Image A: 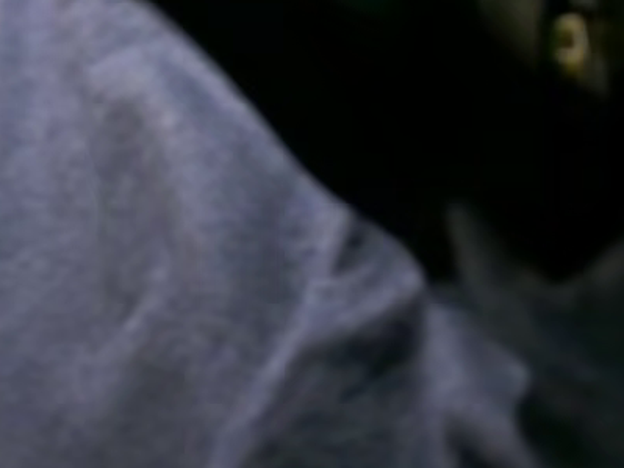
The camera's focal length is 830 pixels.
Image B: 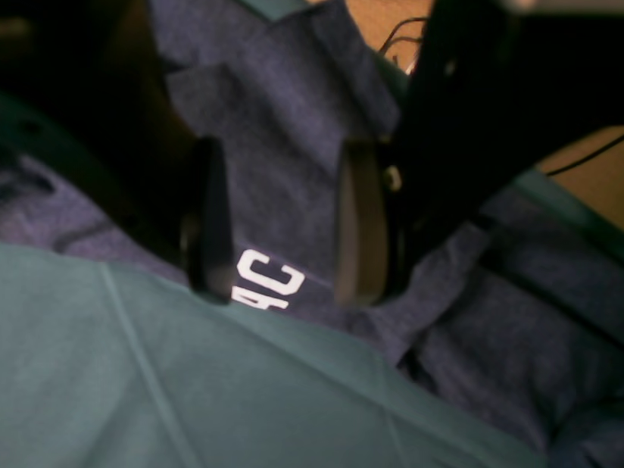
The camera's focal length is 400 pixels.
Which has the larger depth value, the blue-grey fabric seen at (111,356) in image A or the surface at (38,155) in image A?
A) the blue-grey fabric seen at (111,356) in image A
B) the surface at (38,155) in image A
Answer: B
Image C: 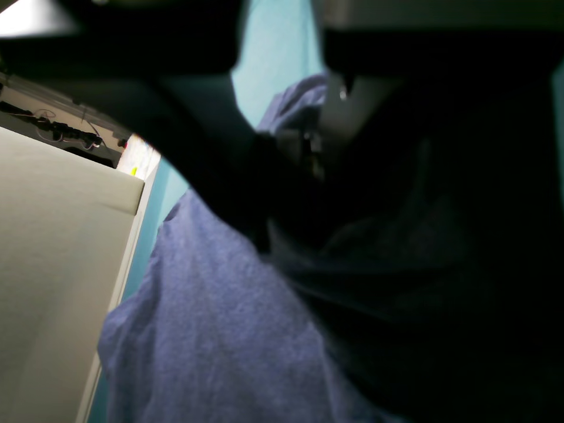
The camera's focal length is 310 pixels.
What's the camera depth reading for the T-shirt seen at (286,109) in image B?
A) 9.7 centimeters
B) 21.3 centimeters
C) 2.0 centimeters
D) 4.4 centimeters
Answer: B
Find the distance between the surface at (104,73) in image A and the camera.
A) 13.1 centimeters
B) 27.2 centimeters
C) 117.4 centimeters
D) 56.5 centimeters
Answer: B
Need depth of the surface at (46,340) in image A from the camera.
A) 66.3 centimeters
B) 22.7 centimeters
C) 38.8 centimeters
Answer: B
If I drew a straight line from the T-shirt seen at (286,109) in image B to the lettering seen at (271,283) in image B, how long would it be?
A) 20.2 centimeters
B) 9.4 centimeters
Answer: B
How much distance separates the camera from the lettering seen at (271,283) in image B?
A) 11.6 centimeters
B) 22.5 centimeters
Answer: B
